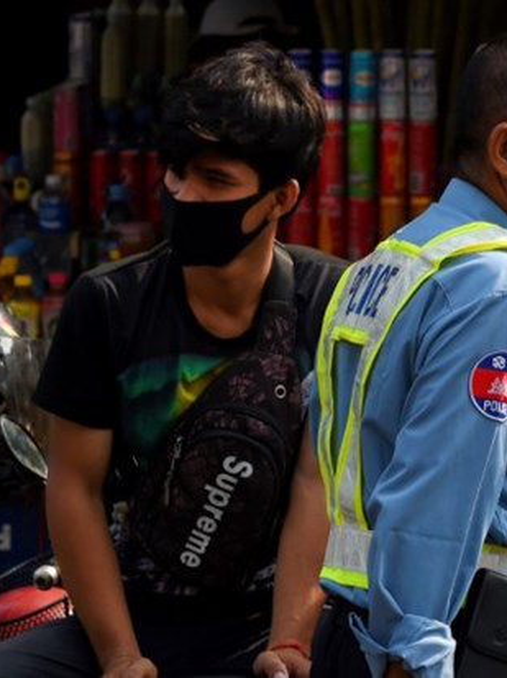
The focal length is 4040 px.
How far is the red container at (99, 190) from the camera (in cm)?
1246.1
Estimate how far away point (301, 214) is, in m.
11.758
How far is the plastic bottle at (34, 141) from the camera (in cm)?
1282.0
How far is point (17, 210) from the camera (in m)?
12.742
